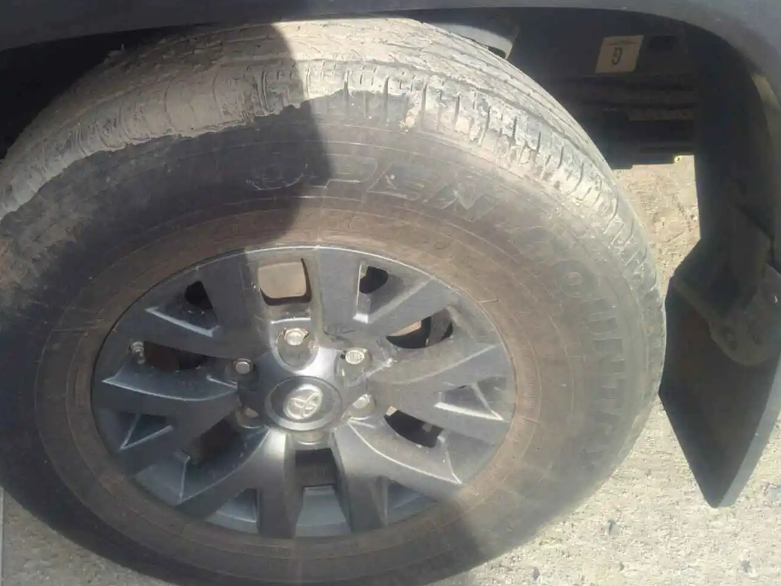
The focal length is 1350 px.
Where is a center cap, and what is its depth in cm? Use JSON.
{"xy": [304, 404], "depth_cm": 143.1}
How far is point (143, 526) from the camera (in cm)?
152.5
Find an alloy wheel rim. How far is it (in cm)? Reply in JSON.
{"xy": [304, 392], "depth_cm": 141.7}
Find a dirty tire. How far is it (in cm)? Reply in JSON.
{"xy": [301, 181], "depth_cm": 125.3}
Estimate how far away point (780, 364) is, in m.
1.380
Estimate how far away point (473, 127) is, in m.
1.237
